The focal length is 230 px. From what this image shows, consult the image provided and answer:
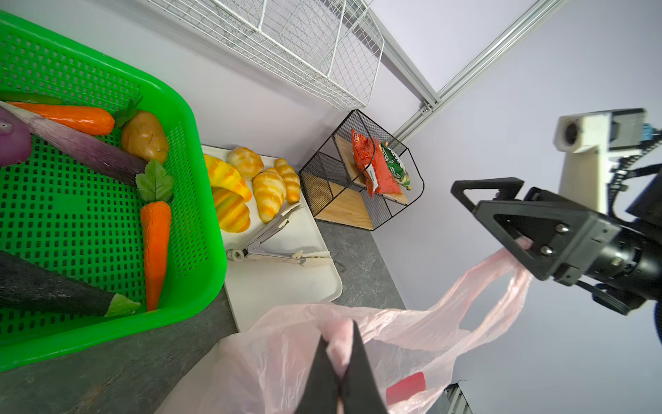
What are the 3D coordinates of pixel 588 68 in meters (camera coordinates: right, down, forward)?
(0.618, -0.308, 0.565)

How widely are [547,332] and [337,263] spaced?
54.9 centimetres

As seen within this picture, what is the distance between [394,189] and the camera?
0.64 meters

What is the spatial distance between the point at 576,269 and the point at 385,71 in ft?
1.78

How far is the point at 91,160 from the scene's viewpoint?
1.048 ft

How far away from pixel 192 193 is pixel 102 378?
22.0 cm

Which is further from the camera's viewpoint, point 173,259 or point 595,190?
point 173,259

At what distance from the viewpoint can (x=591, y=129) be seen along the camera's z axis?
0.657 ft

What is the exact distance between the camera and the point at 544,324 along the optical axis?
0.59 meters

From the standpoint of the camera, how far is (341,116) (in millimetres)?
662

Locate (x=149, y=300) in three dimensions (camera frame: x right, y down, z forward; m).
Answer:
(-0.240, 0.117, 0.301)

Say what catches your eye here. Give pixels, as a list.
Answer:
- black wire rack (322, 168)

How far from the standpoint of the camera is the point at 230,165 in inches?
18.83

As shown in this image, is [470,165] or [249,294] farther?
[470,165]

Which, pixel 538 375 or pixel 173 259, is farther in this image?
pixel 538 375

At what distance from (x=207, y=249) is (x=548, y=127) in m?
0.82

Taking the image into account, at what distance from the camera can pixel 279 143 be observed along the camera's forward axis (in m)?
0.63

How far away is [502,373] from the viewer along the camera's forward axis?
632 millimetres
